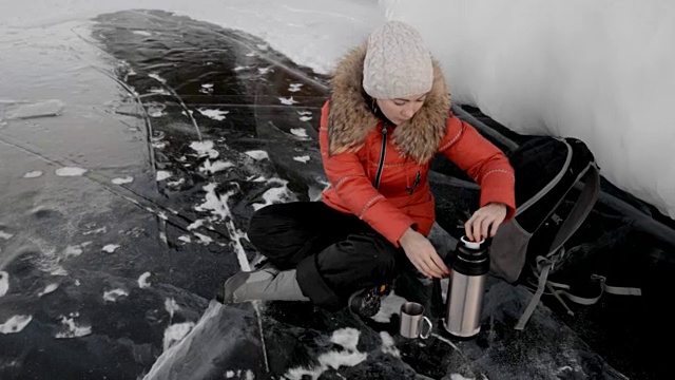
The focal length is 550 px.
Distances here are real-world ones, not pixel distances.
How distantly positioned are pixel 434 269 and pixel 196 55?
513 cm

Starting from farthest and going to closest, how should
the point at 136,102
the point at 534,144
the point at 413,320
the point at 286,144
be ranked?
the point at 136,102
the point at 286,144
the point at 534,144
the point at 413,320

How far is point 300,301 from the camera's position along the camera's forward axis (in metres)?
2.48

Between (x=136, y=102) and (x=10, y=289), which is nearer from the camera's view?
(x=10, y=289)

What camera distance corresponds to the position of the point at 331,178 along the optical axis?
228cm

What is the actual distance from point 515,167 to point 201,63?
14.3 ft

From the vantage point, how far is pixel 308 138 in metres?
4.18

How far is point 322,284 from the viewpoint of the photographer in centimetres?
222

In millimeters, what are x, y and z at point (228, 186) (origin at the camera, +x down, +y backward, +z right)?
(-23, -3453, -688)

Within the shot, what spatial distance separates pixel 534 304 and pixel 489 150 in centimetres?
68

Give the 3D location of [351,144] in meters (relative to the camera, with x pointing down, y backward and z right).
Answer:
(-0.18, -2.21, 0.06)

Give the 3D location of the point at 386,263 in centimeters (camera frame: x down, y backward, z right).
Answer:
(29, -220, 20)

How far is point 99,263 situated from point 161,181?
889mm

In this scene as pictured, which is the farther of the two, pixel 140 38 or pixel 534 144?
pixel 140 38

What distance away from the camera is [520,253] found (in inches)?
94.0

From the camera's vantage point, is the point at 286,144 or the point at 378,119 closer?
the point at 378,119

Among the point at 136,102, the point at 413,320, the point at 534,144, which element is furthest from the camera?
the point at 136,102

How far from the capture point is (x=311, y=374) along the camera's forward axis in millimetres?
2100

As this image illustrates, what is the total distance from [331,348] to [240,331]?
0.39 meters

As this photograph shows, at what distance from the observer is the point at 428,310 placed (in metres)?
2.46

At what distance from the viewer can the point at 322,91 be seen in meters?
5.25

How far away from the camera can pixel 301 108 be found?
479 cm

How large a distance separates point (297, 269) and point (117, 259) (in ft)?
3.40
